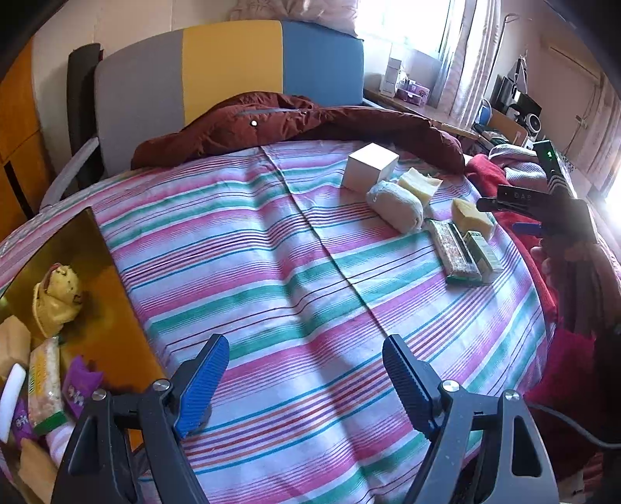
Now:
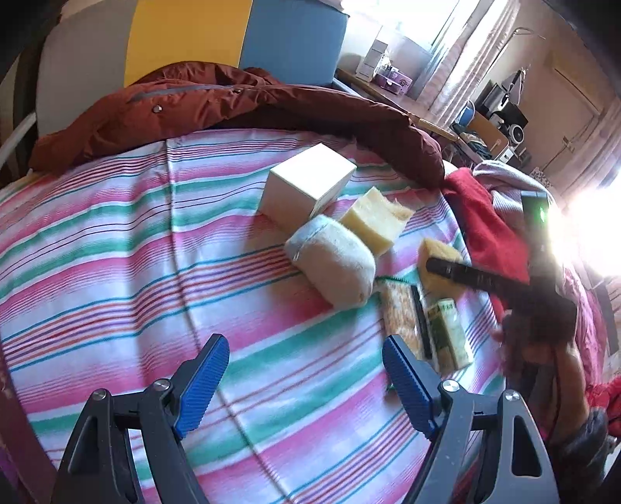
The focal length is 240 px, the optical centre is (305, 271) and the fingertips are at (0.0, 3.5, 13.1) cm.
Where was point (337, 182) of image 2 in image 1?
[390, 162]
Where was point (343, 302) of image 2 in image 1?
[406, 227]
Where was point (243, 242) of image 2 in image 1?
[337, 200]
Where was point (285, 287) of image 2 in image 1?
[369, 223]
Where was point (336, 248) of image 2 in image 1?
[396, 193]
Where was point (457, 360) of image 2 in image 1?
[490, 265]
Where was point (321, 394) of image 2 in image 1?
[403, 278]
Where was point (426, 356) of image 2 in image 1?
[467, 261]
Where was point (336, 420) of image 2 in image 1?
[416, 296]
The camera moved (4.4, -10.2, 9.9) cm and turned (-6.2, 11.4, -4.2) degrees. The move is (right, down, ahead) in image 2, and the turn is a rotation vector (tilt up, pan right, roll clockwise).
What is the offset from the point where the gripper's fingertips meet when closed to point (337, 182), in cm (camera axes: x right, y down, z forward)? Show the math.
In image 1: (390, 162)
Lens distortion: too large to triangulate
Estimated depth ≈ 20.9 cm
Right of the camera ≈ 3.0 cm
Down from the camera ≈ -8.2 cm
Offset = (right, down, depth) − fingertips = (3.0, -8.2, 20.9) − (0.0, 3.5, 13.1) = (3.0, -11.7, 7.8) cm
Is that point where the fingertips would close? no
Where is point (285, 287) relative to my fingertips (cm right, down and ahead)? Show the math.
In image 1: (369, 223)
Lens distortion: small
Corrected for the turn = (369, 223) rotated by (6.2, -11.4, 4.2) degrees = (325, 200)
Parallax in y = 200 − 287 = -87 px
Pixels from centre = 200 − 271 = -71 px
Depth = (focal length × move down − pixels from centre × move ahead) / parallax = (240 × (-10.2) − (-71) × 9.9) / (-87) = (-2448 − (-702.9)) / (-87) = -1745.1 / (-87) = 20.1 cm
Right of the camera = (x − centre x) × depth / focal length = (285 − 305) × 20.1 / 240 = -1.7 cm
Down from the camera = (y − centre y) × depth / focal length = (287 − 271) × 20.1 / 240 = 1.3 cm
Offset = (right, down, depth) − fingertips = (-1.7, 1.3, 20.1) − (0.0, 3.5, 13.1) = (-1.7, -2.2, 7.0) cm
Is that point where the fingertips would close? no
